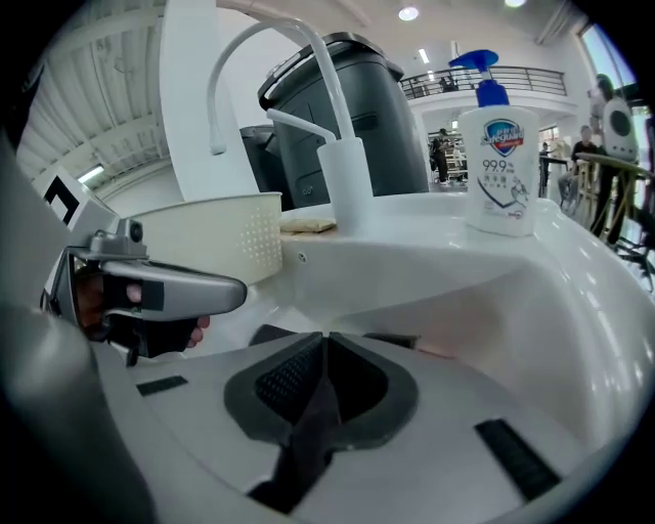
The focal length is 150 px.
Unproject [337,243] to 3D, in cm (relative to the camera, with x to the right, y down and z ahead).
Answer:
(1.1, -2.0, 19.5)

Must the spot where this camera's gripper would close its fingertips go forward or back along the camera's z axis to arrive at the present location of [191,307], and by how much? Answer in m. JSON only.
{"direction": "back", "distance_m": 0.024}

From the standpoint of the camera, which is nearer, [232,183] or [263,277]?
[263,277]

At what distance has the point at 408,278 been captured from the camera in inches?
5.73

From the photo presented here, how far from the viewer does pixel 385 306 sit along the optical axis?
7.02 inches

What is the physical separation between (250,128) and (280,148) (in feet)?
1.379

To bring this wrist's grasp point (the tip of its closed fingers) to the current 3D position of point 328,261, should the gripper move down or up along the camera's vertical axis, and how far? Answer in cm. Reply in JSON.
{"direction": "up", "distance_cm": 4.9}

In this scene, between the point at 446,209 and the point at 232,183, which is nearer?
the point at 446,209

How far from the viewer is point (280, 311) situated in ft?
0.986

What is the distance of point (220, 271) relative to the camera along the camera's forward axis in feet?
0.626

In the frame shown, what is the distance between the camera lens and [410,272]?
142 mm

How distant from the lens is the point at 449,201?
0.156 m

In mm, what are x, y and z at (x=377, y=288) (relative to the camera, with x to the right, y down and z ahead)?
(58, 35, 177)

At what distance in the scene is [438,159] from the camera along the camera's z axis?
344.1 centimetres

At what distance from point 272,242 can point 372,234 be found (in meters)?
0.161

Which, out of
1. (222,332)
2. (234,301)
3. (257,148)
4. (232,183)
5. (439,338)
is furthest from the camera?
(257,148)

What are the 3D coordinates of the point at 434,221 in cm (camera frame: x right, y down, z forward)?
(12.4, -4.4, 15.8)

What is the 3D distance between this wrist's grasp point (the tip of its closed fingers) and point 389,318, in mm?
114

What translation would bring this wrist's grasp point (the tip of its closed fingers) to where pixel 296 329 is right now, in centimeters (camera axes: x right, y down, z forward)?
(-5.3, 7.7, 16.1)

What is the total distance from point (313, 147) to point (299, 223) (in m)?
0.399

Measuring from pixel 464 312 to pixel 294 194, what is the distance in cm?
69.6

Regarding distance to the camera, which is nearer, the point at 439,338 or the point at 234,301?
the point at 234,301

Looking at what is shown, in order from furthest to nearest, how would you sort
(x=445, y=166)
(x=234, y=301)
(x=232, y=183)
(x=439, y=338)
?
(x=445, y=166), (x=232, y=183), (x=439, y=338), (x=234, y=301)

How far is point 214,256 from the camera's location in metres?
0.182

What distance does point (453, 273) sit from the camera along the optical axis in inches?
4.46

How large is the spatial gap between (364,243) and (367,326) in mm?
126

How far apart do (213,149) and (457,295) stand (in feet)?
1.246
